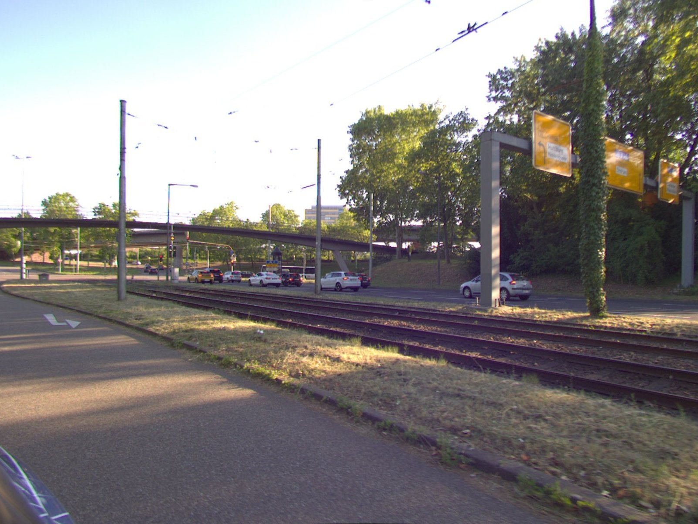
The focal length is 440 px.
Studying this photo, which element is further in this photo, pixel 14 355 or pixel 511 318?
pixel 511 318

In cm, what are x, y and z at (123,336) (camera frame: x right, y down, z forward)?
(-521, 167, 1037)

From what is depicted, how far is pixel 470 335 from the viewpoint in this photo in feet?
33.0

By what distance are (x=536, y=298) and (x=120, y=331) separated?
18.9 meters

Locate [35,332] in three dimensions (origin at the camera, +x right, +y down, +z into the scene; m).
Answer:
(-7.91, 1.72, 11.43)

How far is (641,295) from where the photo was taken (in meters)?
25.9

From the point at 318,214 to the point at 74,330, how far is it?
13.5 m

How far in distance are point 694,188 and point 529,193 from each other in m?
10.1

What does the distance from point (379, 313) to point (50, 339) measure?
31.4 feet

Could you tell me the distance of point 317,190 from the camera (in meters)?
23.2

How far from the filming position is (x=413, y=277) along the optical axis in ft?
149

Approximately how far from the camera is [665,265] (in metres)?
27.2

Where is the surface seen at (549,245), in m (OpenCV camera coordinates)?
(16.14, -1.33, 34.15)

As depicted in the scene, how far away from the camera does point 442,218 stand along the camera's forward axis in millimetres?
43509

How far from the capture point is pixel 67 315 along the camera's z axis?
1576 centimetres

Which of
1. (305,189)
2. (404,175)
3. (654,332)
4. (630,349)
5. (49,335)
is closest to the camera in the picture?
(630,349)

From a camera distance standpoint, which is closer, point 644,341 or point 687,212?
point 644,341

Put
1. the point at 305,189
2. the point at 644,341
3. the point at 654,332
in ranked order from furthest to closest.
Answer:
the point at 305,189 > the point at 654,332 > the point at 644,341

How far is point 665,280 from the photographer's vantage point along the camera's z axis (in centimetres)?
2701

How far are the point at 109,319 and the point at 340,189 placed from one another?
43.7 m

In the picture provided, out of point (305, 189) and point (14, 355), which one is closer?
point (14, 355)

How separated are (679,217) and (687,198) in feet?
14.0

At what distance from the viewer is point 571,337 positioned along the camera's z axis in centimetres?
964
